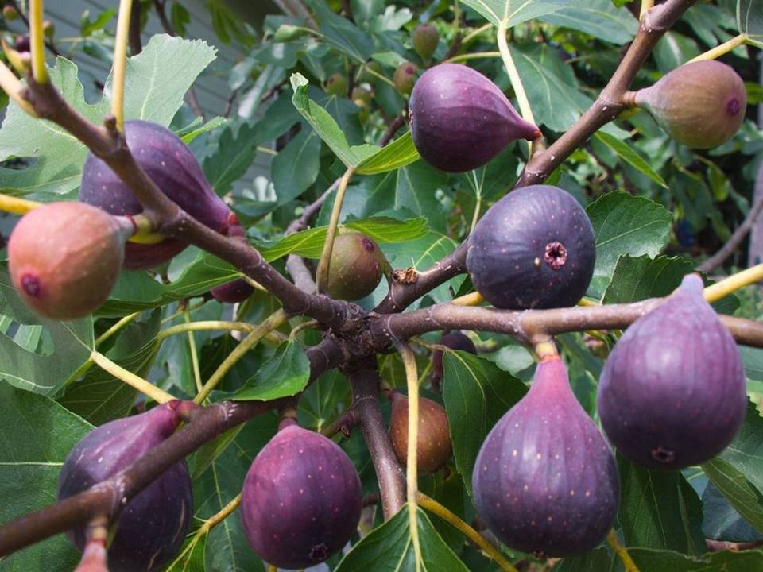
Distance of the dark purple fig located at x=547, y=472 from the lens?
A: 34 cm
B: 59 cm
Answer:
A: 34 cm
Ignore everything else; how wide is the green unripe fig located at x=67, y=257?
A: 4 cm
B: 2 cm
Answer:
A: 4 cm
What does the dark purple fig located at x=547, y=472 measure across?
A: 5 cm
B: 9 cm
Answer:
A: 5 cm
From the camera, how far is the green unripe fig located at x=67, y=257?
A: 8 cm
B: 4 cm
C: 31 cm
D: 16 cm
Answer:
C: 31 cm
